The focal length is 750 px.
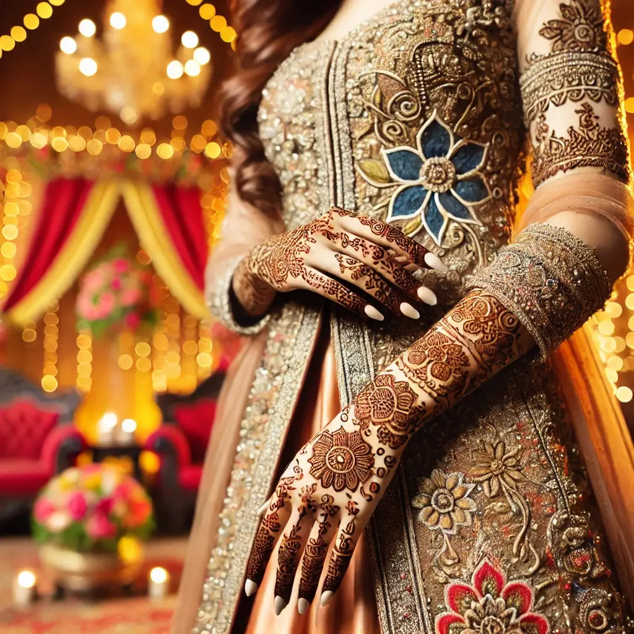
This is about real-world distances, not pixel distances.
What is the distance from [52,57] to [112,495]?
448 centimetres

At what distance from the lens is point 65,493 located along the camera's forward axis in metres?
3.35

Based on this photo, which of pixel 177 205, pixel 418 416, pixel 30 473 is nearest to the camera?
pixel 418 416

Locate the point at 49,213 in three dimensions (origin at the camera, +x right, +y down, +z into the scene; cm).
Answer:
(-216, -83, 600)

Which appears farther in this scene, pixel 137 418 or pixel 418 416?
pixel 137 418

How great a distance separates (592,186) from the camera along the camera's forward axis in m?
0.71

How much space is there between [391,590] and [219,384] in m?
4.97

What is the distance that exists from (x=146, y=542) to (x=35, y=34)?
433 centimetres

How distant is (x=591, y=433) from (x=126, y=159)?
5.76 meters

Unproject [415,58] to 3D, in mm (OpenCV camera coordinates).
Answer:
(104, -272, 784)

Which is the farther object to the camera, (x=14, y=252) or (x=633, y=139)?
(x=14, y=252)

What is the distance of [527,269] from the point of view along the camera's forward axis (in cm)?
65

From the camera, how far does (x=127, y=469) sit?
4.64 metres

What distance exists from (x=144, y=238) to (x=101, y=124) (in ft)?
3.80

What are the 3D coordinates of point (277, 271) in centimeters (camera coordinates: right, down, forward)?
(-4, -5, 77)

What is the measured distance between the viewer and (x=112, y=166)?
6.04m

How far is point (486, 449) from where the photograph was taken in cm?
70

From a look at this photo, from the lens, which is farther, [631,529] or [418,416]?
[631,529]

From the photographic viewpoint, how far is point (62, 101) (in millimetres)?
6391

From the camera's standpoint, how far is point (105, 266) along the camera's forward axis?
17.3ft

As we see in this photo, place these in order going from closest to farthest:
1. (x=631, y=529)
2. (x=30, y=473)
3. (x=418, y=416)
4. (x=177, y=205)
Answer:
(x=418, y=416) → (x=631, y=529) → (x=30, y=473) → (x=177, y=205)

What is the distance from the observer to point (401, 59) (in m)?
0.79

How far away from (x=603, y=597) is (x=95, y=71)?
511 centimetres
